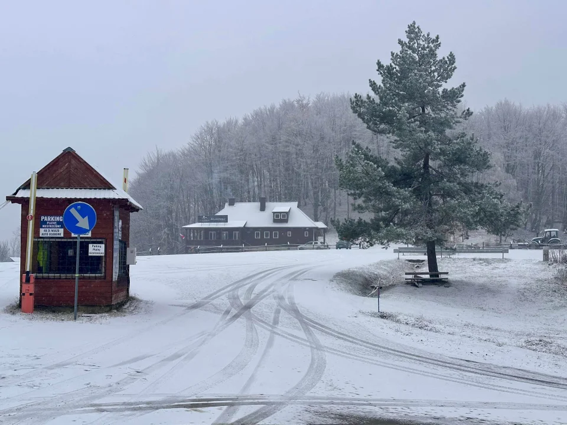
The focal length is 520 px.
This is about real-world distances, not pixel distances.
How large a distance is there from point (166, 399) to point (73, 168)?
1062 centimetres

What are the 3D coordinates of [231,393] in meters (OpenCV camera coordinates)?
(-0.87, 3.05, 8.84)

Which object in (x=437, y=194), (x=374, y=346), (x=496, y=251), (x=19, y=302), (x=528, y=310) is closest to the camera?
(x=374, y=346)

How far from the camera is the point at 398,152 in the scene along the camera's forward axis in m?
74.1

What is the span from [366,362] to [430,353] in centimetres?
260

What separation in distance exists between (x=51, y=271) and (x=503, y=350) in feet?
45.1

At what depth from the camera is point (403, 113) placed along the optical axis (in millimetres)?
29297

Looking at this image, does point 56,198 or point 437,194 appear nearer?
point 56,198

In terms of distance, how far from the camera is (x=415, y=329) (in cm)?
1784

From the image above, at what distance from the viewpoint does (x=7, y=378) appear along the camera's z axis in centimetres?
896

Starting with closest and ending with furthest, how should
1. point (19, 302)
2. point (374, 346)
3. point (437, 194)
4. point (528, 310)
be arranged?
point (374, 346)
point (19, 302)
point (528, 310)
point (437, 194)

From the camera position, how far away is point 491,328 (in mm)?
20578

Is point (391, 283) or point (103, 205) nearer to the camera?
point (103, 205)

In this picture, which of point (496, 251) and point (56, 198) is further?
point (496, 251)

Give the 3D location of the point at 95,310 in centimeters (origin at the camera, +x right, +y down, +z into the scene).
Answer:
(-580, 303, 1619)

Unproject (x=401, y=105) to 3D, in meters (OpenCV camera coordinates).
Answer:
(6.84, -6.22, 30.48)

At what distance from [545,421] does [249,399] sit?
4.63 m

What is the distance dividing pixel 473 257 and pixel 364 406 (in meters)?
37.9

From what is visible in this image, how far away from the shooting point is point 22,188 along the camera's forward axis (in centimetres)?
1633

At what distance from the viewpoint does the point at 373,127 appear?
31.7 m

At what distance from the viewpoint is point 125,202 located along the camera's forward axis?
16438 mm

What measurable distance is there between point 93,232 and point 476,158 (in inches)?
867

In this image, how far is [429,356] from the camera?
528 inches
